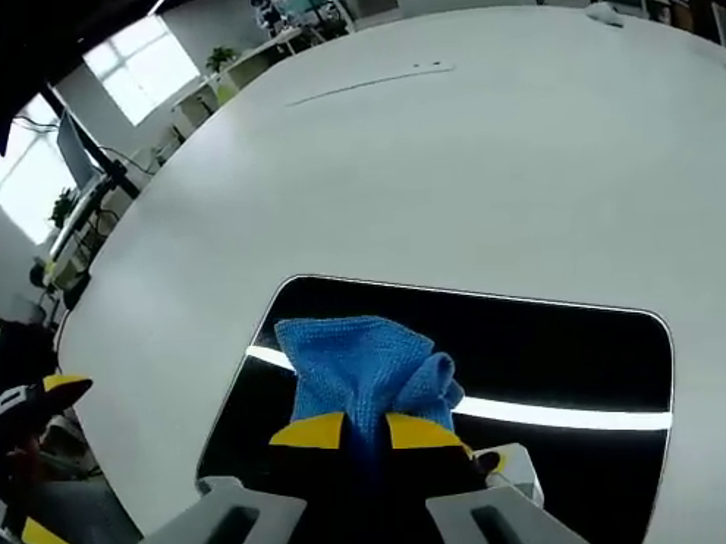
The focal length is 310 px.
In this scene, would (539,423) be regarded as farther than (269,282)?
No

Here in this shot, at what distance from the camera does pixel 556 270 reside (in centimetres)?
13.9

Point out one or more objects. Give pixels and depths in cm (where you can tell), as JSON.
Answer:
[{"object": "mirror", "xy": [552, 346]}, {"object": "cloth", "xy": [361, 361], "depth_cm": 11.4}]

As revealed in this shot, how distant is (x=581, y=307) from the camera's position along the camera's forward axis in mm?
119

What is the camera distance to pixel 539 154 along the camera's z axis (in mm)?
190

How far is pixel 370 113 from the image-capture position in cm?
31.9

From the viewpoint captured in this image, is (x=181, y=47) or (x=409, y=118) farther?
(x=181, y=47)

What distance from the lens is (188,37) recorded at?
330.4 cm

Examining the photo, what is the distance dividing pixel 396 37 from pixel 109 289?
771 mm

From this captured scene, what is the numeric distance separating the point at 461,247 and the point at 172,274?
27.9 cm

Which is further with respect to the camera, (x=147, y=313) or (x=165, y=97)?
(x=165, y=97)

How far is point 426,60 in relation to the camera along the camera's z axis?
1.255 feet

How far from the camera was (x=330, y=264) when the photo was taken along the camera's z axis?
200mm

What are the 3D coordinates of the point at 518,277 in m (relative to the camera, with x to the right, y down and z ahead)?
(0.081, 0.003, 0.145)

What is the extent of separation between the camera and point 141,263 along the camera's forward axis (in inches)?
13.39

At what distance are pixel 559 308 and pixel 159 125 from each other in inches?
199.77

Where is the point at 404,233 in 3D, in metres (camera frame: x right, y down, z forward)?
(0.026, -0.024, 0.192)

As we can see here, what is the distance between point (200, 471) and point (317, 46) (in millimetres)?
1161
